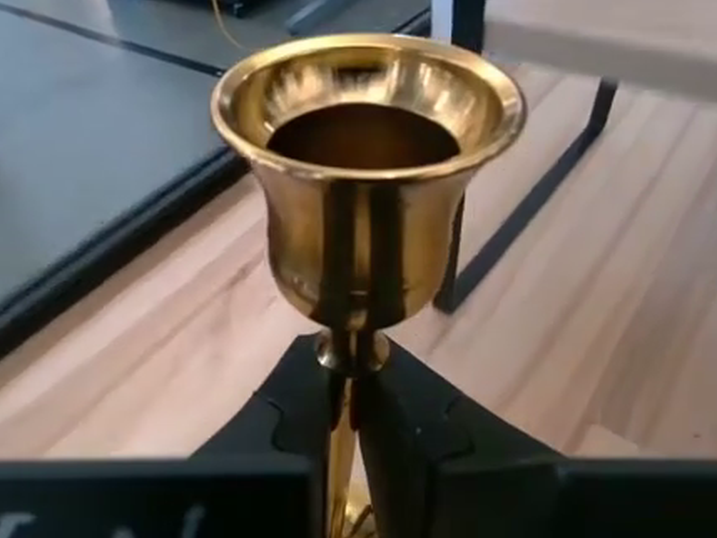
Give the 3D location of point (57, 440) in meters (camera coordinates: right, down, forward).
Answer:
(-0.142, 0.081, 0.241)

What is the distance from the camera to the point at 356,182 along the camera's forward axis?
0.214 feet

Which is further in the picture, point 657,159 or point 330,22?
point 330,22

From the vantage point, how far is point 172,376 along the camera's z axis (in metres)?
0.26

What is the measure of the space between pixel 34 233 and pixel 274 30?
158.6 centimetres

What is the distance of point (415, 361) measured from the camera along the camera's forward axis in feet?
0.29

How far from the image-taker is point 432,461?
62mm

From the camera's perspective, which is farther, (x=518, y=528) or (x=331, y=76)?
(x=331, y=76)

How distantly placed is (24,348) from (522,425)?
0.26 metres

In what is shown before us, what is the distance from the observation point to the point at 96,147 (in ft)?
6.49

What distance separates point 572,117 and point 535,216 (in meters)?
0.11

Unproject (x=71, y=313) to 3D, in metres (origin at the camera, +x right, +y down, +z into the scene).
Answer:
(-0.167, 0.026, 0.296)

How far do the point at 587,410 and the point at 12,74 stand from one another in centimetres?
305.5

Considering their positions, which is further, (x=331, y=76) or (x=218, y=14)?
(x=218, y=14)

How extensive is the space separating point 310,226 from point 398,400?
0.088ft

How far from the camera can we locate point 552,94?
42.1 centimetres

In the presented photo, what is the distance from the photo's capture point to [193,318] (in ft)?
0.95

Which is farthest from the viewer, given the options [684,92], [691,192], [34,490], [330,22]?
[330,22]

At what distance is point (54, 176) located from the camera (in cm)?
185.6

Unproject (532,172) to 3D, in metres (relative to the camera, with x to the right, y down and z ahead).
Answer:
(0.109, -0.061, 0.358)

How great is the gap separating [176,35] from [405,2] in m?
1.18

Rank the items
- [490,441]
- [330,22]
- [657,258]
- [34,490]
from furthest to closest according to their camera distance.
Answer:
1. [330,22]
2. [657,258]
3. [490,441]
4. [34,490]

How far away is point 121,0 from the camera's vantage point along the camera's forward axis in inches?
121.63
